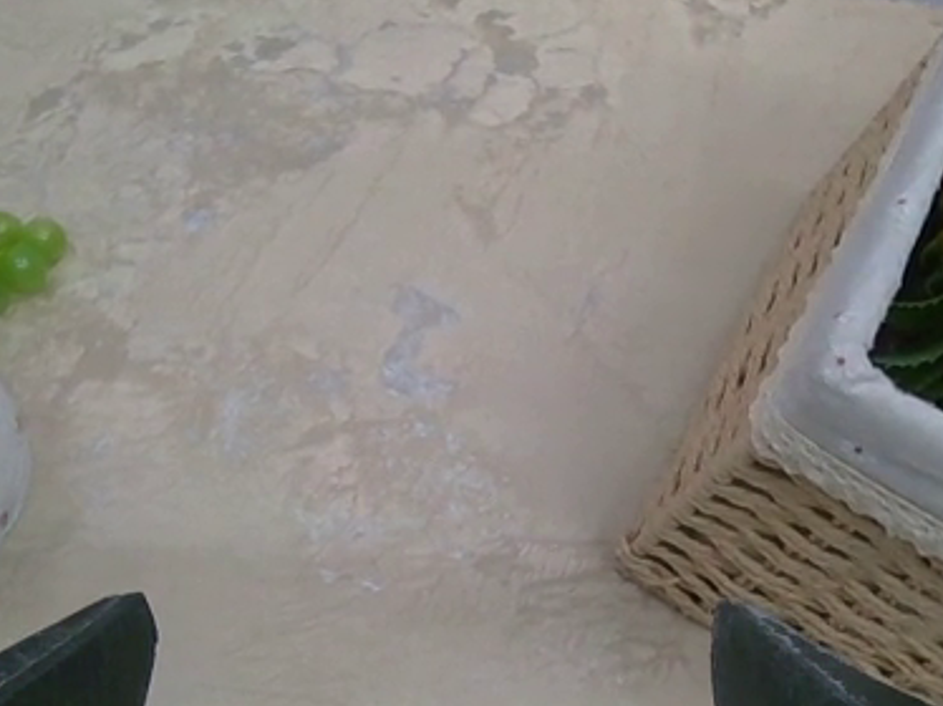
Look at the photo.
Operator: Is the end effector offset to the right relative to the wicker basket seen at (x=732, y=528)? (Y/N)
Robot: N
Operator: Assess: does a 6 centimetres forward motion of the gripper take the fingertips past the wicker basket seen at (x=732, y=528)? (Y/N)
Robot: N
